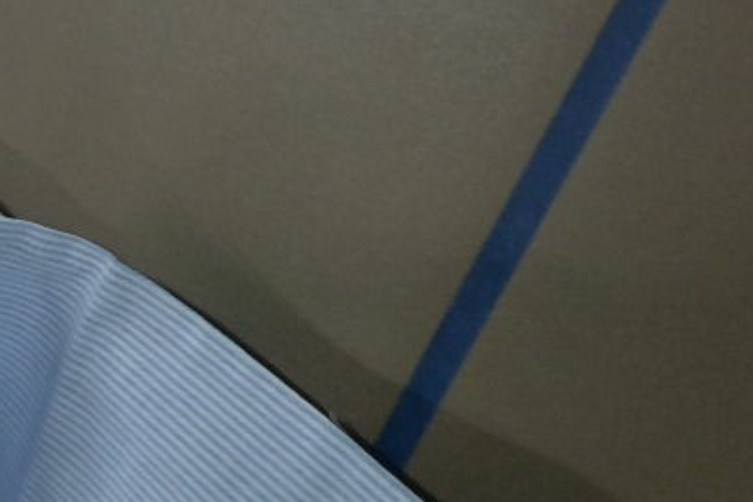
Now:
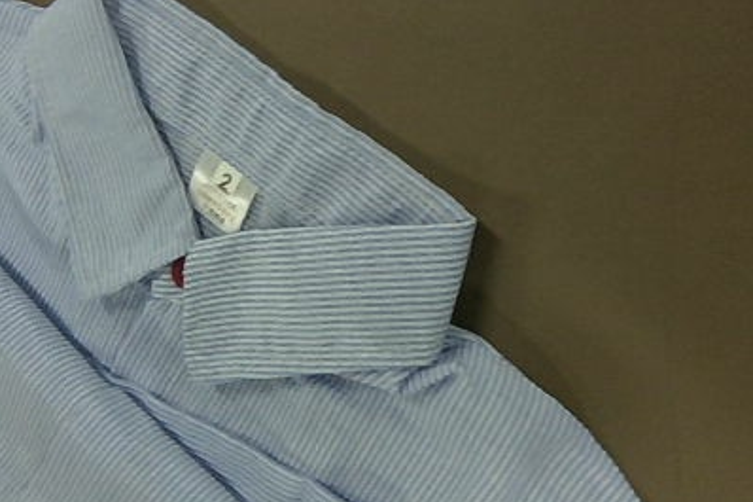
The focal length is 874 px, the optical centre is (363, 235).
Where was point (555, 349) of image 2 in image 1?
out of view
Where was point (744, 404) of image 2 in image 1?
out of view
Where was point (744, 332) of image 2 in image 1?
out of view
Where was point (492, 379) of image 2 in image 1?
out of view
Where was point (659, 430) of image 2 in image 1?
out of view
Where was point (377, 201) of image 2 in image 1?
out of view
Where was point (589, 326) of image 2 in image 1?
out of view
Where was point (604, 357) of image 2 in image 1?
out of view
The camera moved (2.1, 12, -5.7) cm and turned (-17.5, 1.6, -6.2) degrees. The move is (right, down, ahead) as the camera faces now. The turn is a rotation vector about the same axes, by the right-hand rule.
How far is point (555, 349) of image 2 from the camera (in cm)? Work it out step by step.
Match in image 1: out of view, so can't triangulate
Depth by eye ≈ 27.0 cm
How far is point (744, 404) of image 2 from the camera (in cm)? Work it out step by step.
Match in image 1: out of view, so can't triangulate
Depth by eye ≈ 25.0 cm
